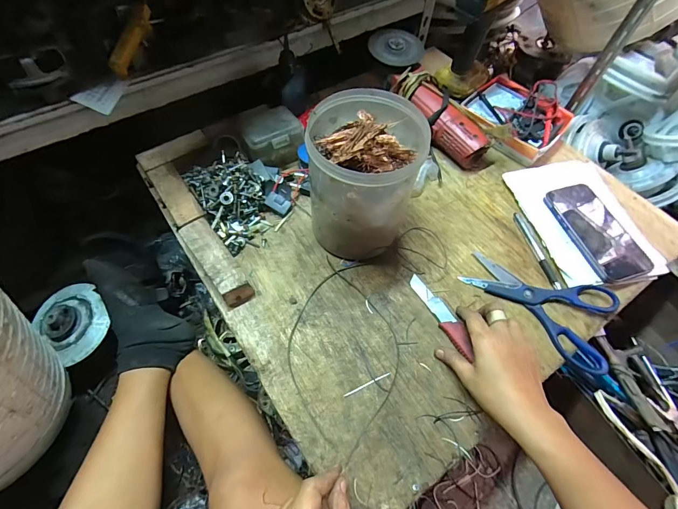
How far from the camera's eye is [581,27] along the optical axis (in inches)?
26.19

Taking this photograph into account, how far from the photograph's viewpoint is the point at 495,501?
636 millimetres

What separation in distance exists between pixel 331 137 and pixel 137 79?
349mm

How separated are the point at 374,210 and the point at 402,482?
297 millimetres

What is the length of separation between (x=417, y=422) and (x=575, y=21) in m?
0.76

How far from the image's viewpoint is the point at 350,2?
2.441 ft

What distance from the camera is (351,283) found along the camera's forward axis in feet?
1.60

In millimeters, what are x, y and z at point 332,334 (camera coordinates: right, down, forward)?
(-9, 102, 453)

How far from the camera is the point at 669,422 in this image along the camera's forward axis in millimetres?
576

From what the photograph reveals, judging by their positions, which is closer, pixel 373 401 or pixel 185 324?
pixel 373 401

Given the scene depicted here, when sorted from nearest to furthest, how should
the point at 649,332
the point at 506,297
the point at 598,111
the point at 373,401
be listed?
the point at 373,401, the point at 506,297, the point at 649,332, the point at 598,111

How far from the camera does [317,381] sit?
42.4cm

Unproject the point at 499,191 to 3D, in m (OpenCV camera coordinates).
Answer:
(0.261, -0.102, 0.577)

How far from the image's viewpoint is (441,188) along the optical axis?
1.898 ft

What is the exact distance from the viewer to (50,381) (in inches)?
20.12

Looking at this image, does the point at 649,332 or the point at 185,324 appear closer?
the point at 185,324

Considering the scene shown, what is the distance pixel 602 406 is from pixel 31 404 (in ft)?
2.85

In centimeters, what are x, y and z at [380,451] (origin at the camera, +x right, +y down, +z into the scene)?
(4.6, 21.6, 38.9)

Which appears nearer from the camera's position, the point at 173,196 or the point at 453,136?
the point at 173,196

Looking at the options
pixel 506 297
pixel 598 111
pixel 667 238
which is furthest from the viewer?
pixel 598 111

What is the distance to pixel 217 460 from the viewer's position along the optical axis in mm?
447

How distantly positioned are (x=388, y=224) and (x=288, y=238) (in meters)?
0.16

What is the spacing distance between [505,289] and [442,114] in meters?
0.30
